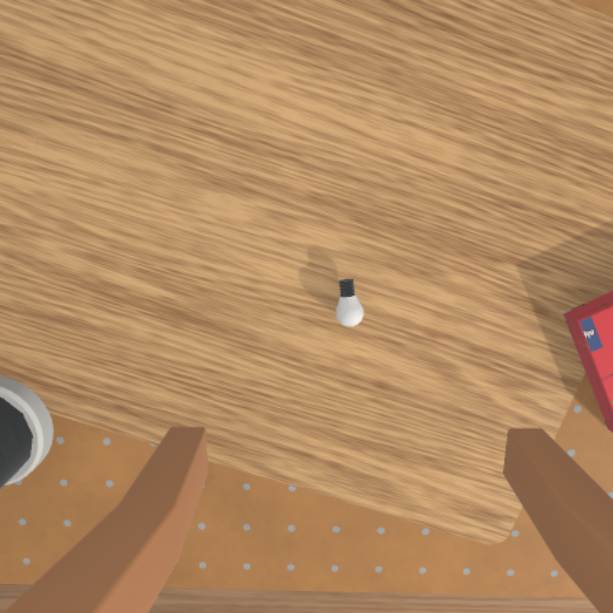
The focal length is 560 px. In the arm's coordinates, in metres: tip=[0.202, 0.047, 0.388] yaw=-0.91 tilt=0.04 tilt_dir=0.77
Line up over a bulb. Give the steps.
Bulb: pixel (348, 304)
Spot straight below the gripper: (326, 260)
Offset right in the image ≈ 0.017 m
Offset up in the image ≈ -0.031 m
Image right, in the arm's axes = (cos(yaw), sin(yaw)) = (cos(-0.91), sin(-0.91)) = (0.614, -0.790)
Image up, in the arm's axes = (-sin(yaw), cos(yaw)) = (0.790, 0.614)
Move = offset right × image right + offset up × image up = 0.017 × (0.614, -0.790) + (-0.031) × (0.790, 0.614) = (-0.014, -0.032) m
Goal = tip + move = (0.202, 0.047) + (-0.014, -0.032) = (0.188, 0.015) m
Length of the move = √((-0.014)² + (-0.032)²) = 0.035 m
Already lined up (within 0.02 m)? 0.035 ≥ 0.02, so no
